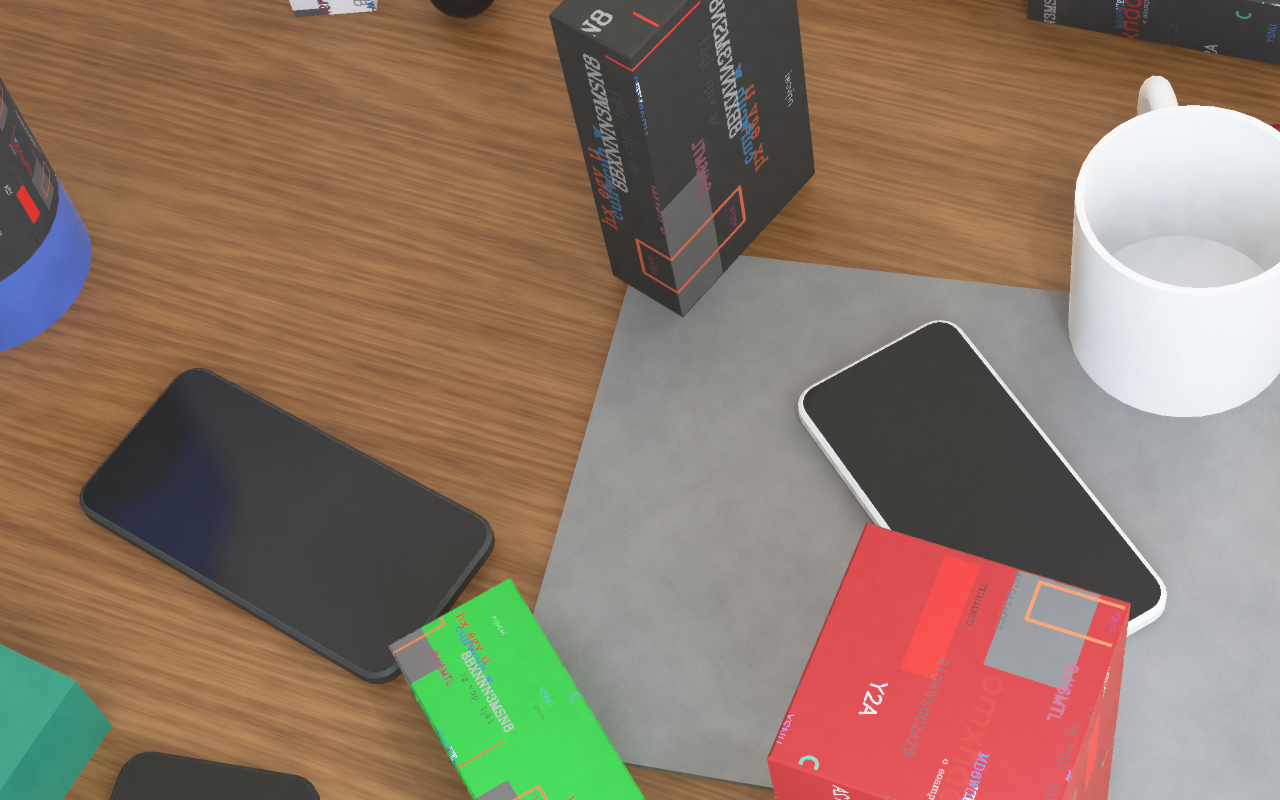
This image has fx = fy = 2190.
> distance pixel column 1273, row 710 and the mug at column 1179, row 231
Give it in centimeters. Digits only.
20.4
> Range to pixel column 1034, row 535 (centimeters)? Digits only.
80.3
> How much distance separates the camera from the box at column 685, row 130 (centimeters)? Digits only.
81.0
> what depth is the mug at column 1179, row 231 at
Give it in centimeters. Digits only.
86.8
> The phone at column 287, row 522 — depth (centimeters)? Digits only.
85.2
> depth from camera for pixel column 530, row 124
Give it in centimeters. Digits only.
95.5
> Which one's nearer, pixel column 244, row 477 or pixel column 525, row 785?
pixel column 525, row 785
